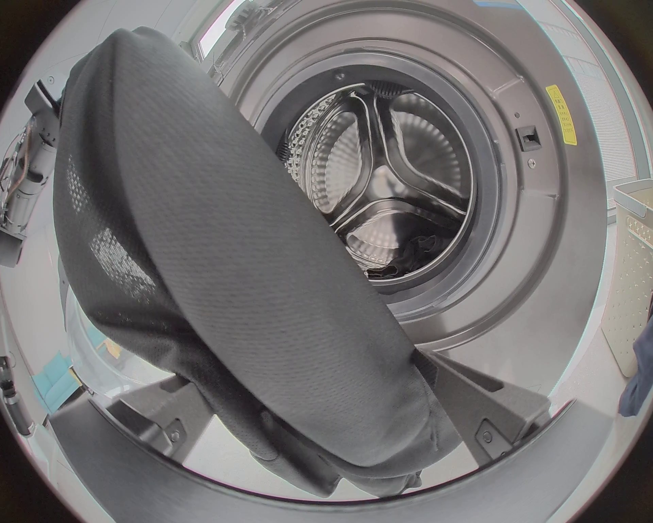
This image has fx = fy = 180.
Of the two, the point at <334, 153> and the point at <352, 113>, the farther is the point at <334, 153>.
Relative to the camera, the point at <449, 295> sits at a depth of 16.7 cm.
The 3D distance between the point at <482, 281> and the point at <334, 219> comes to 43.4 cm.
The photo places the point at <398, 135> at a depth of 34.3 cm.
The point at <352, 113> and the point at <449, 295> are 47.3 cm apart.
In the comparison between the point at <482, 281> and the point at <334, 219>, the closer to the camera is the point at <482, 281>.
